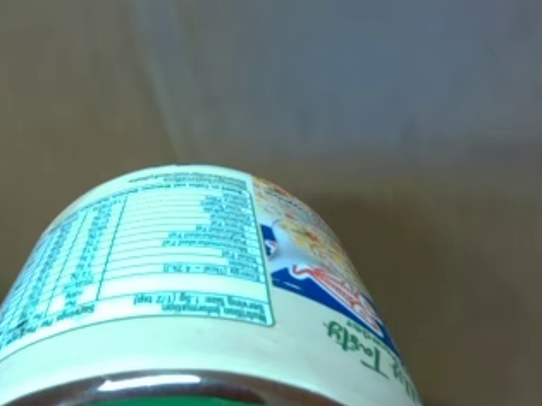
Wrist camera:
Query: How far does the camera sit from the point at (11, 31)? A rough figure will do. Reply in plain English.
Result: The point at (11, 31) lies at roughly 17 centimetres from the camera.
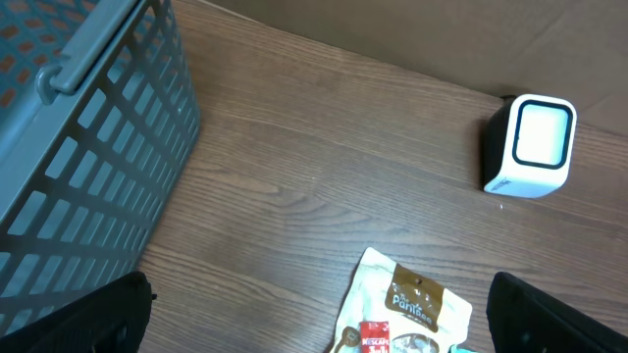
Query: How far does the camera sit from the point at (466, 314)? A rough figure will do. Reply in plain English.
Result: The point at (466, 314) lies at roughly 40 centimetres from the camera.
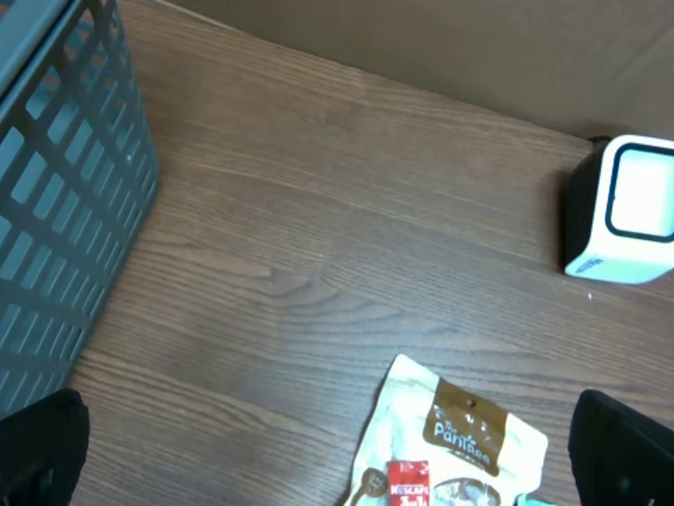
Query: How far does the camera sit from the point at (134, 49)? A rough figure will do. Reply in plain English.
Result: The point at (134, 49) lies at roughly 50 centimetres from the camera.
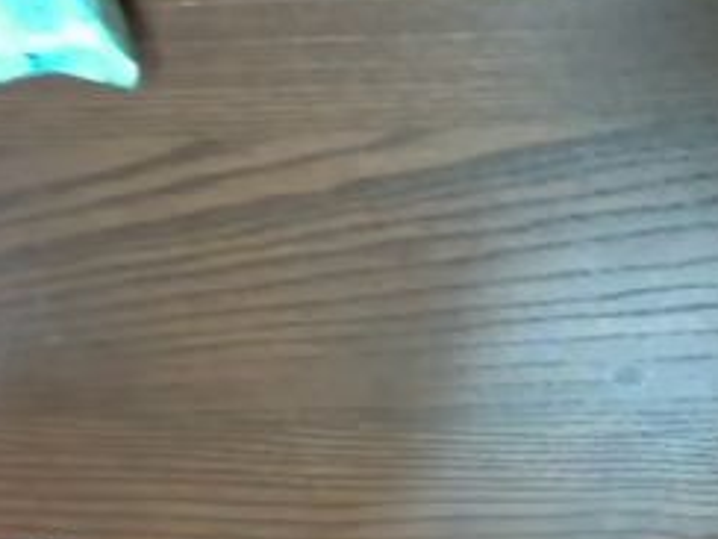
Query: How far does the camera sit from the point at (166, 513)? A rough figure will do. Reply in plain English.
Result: The point at (166, 513) lies at roughly 44 centimetres from the camera.
